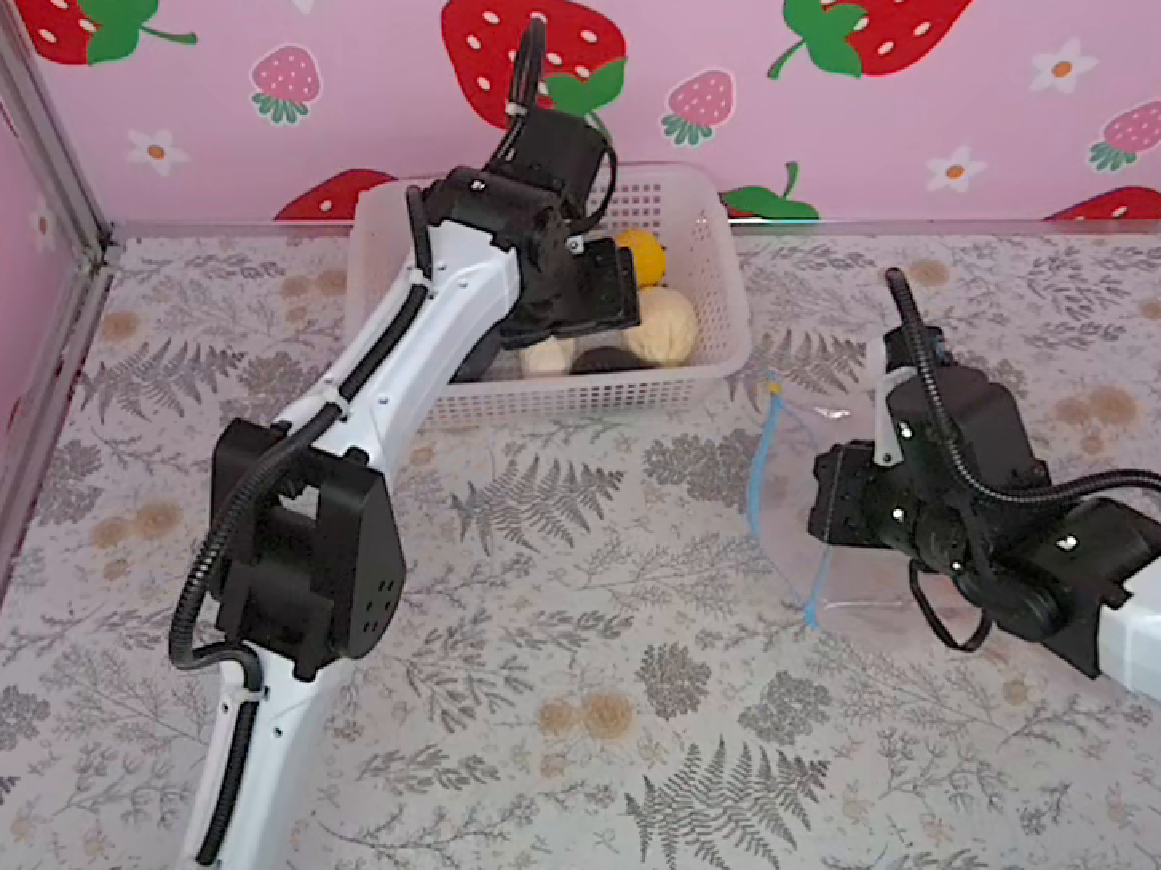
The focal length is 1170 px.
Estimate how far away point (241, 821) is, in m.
0.641
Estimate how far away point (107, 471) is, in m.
1.056
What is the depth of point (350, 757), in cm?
89.1
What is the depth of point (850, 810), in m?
0.864
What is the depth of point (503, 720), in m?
0.906
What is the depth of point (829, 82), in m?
1.141
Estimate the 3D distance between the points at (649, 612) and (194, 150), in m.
0.670
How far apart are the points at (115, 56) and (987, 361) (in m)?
0.889
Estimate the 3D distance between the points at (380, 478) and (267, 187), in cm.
71.5
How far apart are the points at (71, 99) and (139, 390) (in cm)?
29.5
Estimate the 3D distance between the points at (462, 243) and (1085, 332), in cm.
73.3
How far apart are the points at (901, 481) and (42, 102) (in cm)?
88.7
